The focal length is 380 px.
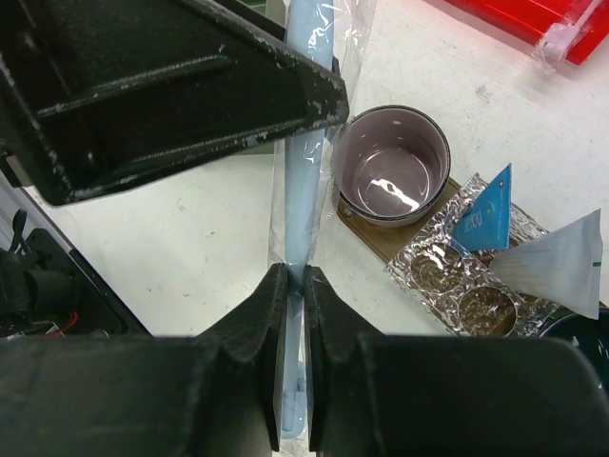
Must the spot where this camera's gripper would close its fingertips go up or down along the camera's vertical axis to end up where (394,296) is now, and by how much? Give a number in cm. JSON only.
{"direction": "down", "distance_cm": 5.1}

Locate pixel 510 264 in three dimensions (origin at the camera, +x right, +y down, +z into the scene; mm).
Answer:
(142, 25, 254)

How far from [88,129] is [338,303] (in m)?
0.082

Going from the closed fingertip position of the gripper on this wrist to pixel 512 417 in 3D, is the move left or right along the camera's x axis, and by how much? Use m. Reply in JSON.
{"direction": "right", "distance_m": 0.019}

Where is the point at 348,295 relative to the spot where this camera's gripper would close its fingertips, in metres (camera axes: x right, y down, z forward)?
(0.051, 0.052, 0.241)

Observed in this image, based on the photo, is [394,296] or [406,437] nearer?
[406,437]

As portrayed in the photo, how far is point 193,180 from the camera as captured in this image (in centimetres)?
45.7

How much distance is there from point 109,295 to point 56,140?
1.403ft

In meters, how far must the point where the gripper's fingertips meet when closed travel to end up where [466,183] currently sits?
0.180

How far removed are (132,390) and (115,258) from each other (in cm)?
49.9

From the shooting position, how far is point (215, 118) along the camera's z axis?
10.6 cm

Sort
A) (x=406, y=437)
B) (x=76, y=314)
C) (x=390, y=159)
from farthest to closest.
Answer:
(x=76, y=314) > (x=390, y=159) > (x=406, y=437)

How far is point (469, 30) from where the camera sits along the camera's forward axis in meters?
0.389

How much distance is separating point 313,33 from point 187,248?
37.4cm

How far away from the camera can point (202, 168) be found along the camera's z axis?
456 millimetres

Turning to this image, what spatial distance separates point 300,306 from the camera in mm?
141

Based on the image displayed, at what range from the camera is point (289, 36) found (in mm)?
114

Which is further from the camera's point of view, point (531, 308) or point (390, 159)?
point (390, 159)

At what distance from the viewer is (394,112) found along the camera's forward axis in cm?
28.9

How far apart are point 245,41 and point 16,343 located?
8.9 cm

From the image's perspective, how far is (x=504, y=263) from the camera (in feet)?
0.865

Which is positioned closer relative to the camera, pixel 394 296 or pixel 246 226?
pixel 394 296

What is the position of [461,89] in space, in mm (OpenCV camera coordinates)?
(164, -142, 384)

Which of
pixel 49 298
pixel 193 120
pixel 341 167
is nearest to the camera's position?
pixel 193 120

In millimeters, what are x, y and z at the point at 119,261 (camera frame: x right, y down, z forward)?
(-233, 43, 473)

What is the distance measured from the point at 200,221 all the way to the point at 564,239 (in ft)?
1.193

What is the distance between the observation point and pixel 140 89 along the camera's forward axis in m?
0.100
